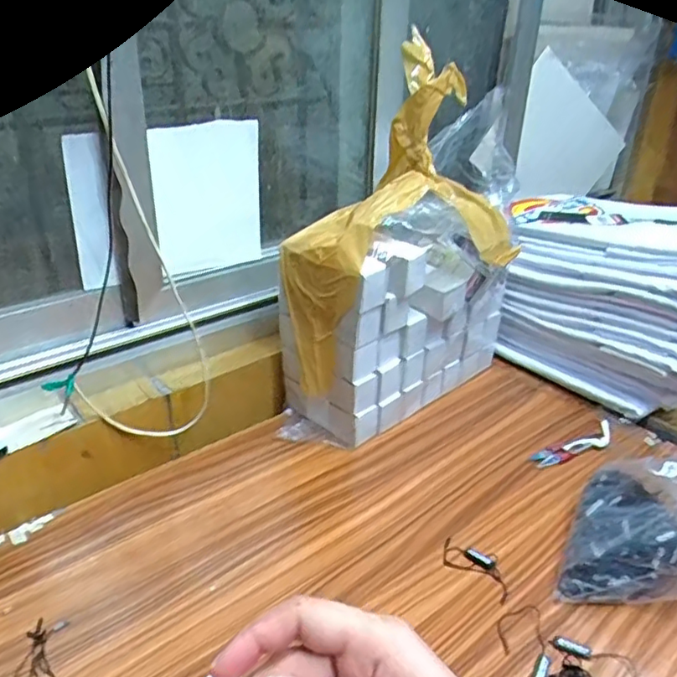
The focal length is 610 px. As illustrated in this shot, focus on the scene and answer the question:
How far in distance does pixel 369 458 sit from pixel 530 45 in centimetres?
68.4

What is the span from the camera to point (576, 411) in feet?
2.559

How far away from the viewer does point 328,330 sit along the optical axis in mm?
657

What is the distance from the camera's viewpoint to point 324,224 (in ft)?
2.230

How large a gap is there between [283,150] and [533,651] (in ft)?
2.424

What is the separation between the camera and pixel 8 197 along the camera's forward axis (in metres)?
0.587

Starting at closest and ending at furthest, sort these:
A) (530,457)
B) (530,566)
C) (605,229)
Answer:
(530,566)
(530,457)
(605,229)

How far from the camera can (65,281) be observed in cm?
64.3

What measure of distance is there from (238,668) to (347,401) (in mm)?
455

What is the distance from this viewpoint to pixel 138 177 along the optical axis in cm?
62.6

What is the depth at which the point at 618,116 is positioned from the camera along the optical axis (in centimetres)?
111.4

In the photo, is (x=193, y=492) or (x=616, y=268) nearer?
(x=193, y=492)

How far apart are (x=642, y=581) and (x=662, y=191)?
50.03 inches

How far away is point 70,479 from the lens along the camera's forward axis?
63.5cm

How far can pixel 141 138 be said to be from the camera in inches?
24.12

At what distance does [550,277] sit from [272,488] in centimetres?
44.0

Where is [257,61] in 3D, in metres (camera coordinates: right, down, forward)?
(-0.116, -0.398, 0.876)

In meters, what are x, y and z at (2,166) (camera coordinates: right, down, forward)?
(-0.316, -0.162, 0.574)

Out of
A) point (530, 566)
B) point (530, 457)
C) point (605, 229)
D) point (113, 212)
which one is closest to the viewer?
point (530, 566)

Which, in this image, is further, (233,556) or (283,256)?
(283,256)

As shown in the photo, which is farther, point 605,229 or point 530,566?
point 605,229

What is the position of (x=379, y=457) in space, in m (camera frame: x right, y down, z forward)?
(0.047, 0.134, 0.689)

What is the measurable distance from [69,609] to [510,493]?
436 millimetres
